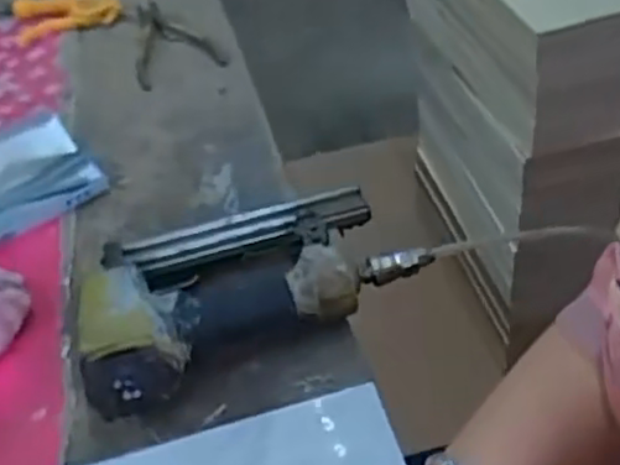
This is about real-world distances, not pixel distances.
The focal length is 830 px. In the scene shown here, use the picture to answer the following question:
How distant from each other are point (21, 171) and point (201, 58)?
0.233 metres

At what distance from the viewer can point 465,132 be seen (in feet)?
2.746

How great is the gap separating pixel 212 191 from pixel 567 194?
313 mm

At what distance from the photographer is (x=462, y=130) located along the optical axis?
847 millimetres

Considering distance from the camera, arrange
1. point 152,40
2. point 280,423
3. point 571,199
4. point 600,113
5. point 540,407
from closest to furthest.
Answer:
point 540,407 < point 280,423 < point 600,113 < point 571,199 < point 152,40

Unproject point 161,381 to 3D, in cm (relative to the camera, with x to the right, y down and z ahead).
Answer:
(-9.7, 9.7, 54.7)

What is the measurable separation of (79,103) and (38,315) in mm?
317

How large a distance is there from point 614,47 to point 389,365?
554mm

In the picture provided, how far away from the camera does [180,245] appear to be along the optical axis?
2.167 ft

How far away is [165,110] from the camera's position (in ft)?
2.794

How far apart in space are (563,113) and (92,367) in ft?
1.310

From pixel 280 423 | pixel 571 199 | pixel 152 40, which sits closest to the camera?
pixel 280 423

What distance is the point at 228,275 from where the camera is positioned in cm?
63.6

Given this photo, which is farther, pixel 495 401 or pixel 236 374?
pixel 236 374

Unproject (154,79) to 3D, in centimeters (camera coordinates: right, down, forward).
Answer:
(-16.6, -16.3, 89.5)

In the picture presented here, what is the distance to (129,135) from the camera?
2.723 feet

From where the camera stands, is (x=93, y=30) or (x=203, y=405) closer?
(x=203, y=405)

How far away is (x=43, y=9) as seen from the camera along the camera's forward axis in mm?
1020

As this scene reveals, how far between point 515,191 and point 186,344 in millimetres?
319

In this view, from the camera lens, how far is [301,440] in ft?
1.740

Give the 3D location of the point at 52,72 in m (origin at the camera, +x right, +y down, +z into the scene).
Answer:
(-0.289, -0.180, 0.944)

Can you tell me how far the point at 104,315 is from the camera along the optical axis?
1.822ft

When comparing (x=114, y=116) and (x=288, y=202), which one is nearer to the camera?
(x=288, y=202)
